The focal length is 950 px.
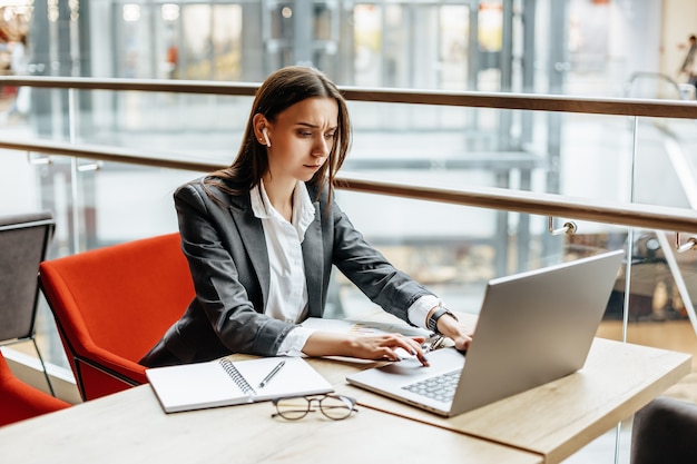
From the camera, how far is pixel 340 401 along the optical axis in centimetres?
166

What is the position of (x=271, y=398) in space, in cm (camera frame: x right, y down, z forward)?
(-13, 29, 165)

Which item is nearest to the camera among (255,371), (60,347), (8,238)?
(255,371)

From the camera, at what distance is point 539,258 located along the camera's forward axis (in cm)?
1508

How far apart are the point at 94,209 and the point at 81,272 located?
8.28 meters

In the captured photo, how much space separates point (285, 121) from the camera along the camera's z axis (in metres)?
2.16

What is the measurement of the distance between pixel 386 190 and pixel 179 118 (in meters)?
12.2

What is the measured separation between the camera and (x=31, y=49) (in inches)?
503

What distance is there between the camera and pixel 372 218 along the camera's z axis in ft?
49.7

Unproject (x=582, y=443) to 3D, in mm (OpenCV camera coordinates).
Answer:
(384, 347, 1562)

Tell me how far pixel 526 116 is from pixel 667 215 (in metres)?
13.8

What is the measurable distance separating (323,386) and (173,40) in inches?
519

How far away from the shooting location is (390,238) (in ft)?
49.2

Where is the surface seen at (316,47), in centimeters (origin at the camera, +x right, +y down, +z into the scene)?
(-48, -280, 1444)

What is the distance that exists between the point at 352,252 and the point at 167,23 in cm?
1258

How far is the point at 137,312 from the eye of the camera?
8.28 feet

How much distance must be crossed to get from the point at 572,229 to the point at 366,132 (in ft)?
42.2

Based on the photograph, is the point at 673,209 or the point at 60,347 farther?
the point at 60,347

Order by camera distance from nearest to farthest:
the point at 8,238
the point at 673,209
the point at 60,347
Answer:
the point at 673,209, the point at 8,238, the point at 60,347

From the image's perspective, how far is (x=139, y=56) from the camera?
14.3 metres

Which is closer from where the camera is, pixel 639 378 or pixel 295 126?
pixel 639 378

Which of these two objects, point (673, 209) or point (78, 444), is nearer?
point (78, 444)

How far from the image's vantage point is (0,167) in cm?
630
